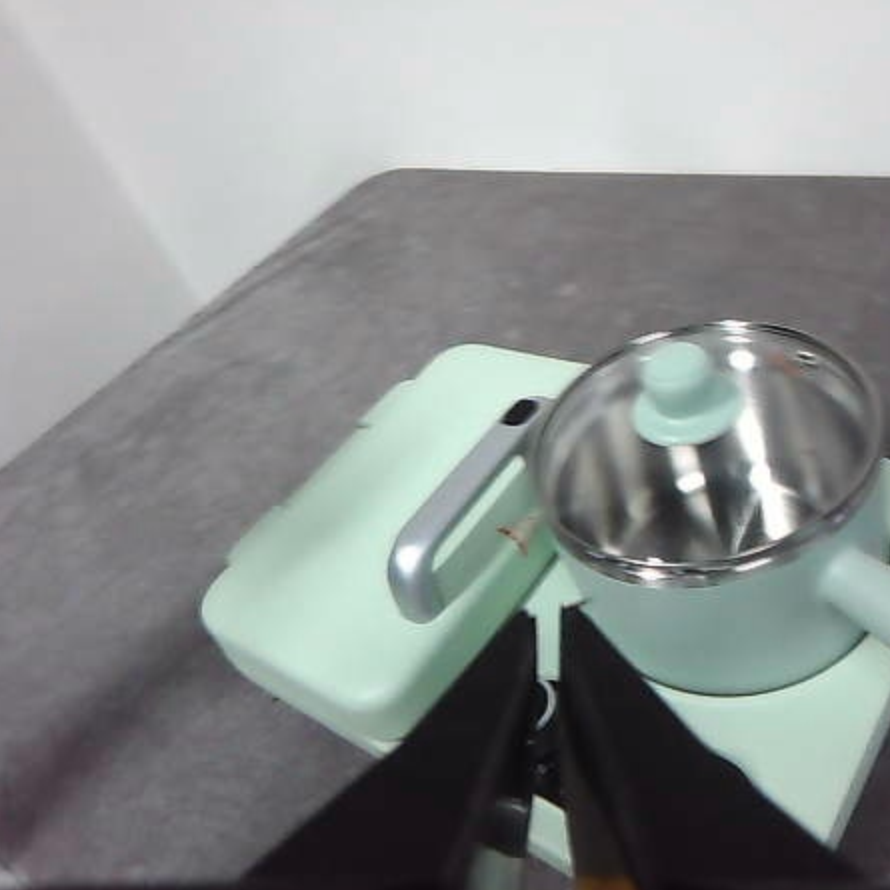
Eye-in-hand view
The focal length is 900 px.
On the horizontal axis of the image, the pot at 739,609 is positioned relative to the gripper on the right.
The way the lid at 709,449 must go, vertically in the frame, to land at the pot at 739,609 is down.
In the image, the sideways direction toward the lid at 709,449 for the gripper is right.
